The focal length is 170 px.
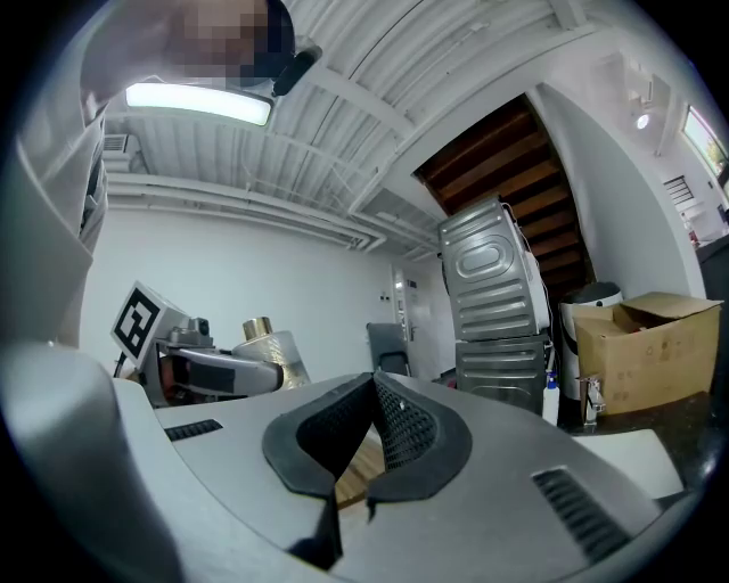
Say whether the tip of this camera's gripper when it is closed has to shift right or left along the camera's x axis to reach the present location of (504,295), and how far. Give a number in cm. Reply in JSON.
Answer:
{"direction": "right", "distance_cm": 71.9}

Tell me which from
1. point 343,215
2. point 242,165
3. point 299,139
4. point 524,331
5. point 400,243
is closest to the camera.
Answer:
point 524,331

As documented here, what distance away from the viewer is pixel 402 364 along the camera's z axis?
7.274ft

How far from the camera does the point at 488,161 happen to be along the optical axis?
118.3 centimetres

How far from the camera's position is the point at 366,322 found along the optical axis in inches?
91.36

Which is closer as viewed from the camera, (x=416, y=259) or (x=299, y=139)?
(x=299, y=139)

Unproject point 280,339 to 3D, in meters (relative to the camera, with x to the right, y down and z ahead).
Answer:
(-0.087, 0.049, 0.151)

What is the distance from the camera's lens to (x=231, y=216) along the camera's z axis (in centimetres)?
151.4

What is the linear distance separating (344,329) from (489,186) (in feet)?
7.467

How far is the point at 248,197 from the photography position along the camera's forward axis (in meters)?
1.359

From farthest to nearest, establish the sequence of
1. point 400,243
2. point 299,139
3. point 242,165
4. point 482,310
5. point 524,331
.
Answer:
point 400,243 > point 242,165 > point 299,139 > point 482,310 > point 524,331

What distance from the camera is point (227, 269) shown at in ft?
4.887

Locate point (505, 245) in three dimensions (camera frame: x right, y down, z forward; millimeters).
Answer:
(742, -243, 790)

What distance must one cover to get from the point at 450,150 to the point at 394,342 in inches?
91.33

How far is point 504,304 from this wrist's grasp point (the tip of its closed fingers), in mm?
980

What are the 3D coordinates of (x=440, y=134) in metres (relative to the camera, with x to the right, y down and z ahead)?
(0.547, -1.216, 1.021)

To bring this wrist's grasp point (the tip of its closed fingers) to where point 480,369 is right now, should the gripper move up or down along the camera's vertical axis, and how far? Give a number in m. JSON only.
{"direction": "down", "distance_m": 0.402}

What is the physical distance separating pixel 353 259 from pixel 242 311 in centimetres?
160.5

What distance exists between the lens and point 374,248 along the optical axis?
2.809 metres

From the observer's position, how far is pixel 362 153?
141.3 cm

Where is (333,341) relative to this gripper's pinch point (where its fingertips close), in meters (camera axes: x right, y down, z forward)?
(-0.439, 0.563, 1.862)

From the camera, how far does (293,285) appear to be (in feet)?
6.164

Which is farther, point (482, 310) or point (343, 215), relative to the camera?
point (343, 215)

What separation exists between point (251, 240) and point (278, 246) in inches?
12.89

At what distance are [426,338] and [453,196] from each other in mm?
2240

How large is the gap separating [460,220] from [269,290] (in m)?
1.890

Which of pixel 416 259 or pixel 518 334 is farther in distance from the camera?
pixel 416 259
